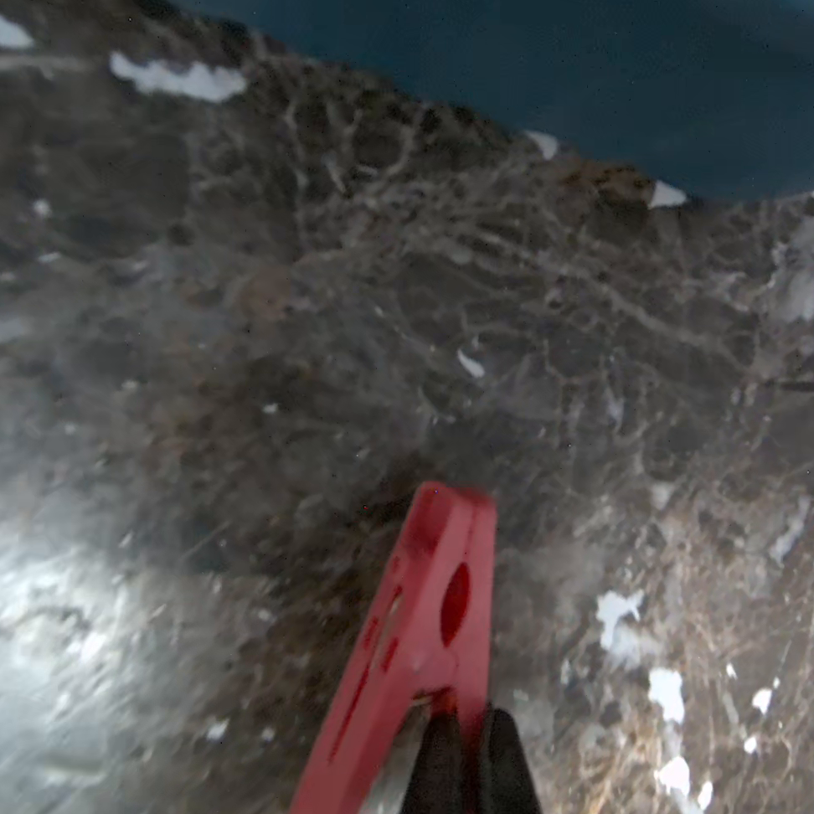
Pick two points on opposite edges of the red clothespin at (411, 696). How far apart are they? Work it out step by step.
Real size: about 2.2 cm
Edges: (345, 669), (480, 724)
Size in the image = sqrt((480 - 345)^2 + (724 - 669)^2) = 146 px
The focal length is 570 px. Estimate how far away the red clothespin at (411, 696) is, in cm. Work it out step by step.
Distance from the camera = focal length * real size / size in the image = 570 * 2.2 / 146 = 8.6 cm
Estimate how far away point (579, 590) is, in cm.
11.5
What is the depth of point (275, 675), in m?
0.098
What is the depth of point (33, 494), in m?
0.083
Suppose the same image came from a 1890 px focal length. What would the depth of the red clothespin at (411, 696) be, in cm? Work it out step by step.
Distance from the camera = focal length * real size / size in the image = 1890 * 2.2 / 146 = 28.5 cm
